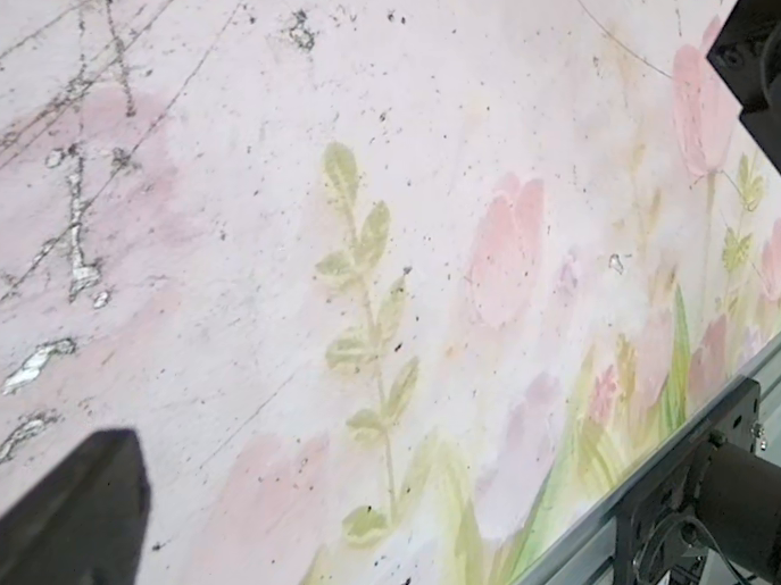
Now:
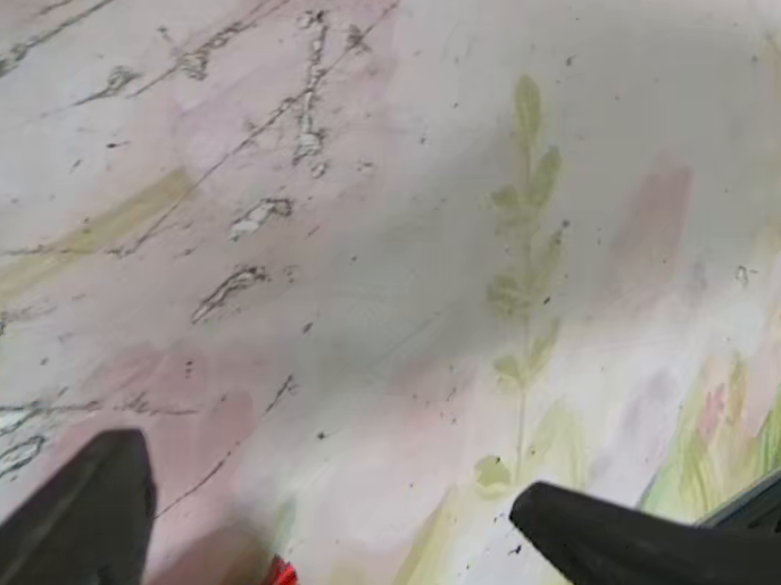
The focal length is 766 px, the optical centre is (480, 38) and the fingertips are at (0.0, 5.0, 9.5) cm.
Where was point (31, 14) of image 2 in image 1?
out of view
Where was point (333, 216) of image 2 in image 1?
[129, 337]
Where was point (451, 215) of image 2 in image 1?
[271, 298]
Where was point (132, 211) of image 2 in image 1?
out of view
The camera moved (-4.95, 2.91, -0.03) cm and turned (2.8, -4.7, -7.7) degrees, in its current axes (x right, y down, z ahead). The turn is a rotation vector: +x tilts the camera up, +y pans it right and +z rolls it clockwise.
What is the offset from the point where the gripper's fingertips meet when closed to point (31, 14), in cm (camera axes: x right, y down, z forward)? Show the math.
Match in image 1: out of view, so can't triangulate
Estimated depth ≈ 15.9 cm
Right of the camera = (x − centre x) × depth / focal length = (31 − 480) × 15.9 / 766 = -9.3 cm
Down from the camera = (y − centre y) × depth / focal length = (14 − 38) × 15.9 / 766 = -0.5 cm
From the fingertips = (right, down, depth) − fingertips = (-9.3, -0.5, 15.9) − (0.0, 5.0, 9.5) = (-9.3, -5.5, 6.4) cm
Is that point where the fingertips would close? no
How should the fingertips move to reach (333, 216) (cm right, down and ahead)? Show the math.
Match in image 1: (129, 337)
Lens distortion: small
Without the rotation = (129, 337) rotated by (-2.8, 4.7, 7.7) degrees = (158, 324)
Shift in x = 158 − 333 = -175 px
Pixels from centre = 158 − 480 = -322 px
Depth = (focal length × move right − pixels from centre × move ahead) / shift = (766 × (-4.95) − (-322) × (-0.03)) / (-175) = (-3791.7 − 9.66) / (-175) = -3801.36 / (-175) = 21.7 cm
Right of the camera ≈ -4.2 cm
Down from the camera ≈ 4.7 cm
From the fingertips = (right, down, depth) − fingertips = (-4.2, 4.7, 21.7) − (0.0, 5.0, 9.5) = (-4.2, -0.3, 12.2) cm
Is that point where the fingertips would close? no
